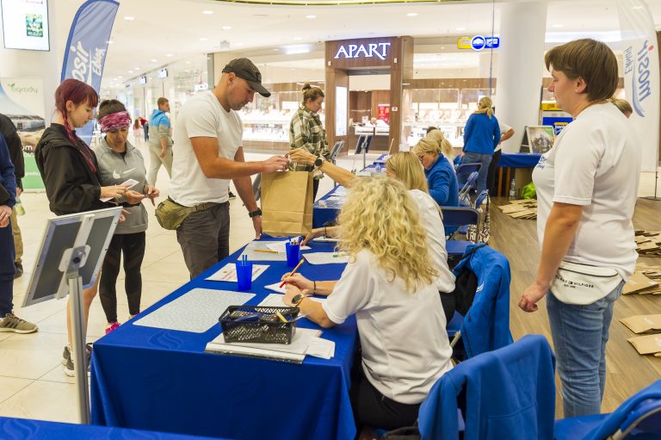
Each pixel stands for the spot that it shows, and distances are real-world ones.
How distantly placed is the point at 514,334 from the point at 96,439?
9.56ft

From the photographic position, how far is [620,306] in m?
4.14

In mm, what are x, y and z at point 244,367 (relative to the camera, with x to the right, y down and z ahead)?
(-246, 423, 1574)

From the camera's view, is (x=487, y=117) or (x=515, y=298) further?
(x=487, y=117)

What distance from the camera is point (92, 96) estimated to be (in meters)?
2.71

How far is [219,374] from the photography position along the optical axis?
159 centimetres

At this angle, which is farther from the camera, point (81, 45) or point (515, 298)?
point (81, 45)

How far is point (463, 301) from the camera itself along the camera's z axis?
2391mm

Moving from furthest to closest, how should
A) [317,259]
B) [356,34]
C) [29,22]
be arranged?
[356,34]
[29,22]
[317,259]

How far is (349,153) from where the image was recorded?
57.4 feet

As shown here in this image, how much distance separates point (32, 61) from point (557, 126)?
8563 mm

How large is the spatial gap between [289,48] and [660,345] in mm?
15575

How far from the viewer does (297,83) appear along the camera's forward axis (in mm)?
19125

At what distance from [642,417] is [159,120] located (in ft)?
27.9

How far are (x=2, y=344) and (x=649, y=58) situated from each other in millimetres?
7696

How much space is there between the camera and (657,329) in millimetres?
3582

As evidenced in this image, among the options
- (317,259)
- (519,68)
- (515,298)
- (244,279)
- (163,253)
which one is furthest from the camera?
(519,68)

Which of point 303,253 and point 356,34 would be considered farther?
point 356,34

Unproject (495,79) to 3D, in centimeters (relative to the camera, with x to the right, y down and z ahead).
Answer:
(523, -445, 1736)

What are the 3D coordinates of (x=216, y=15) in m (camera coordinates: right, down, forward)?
(-2.42, -4.33, 11.62)

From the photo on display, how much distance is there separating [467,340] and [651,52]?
6795mm

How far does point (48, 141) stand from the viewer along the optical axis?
2.59 meters

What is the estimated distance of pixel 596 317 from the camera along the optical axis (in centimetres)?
175
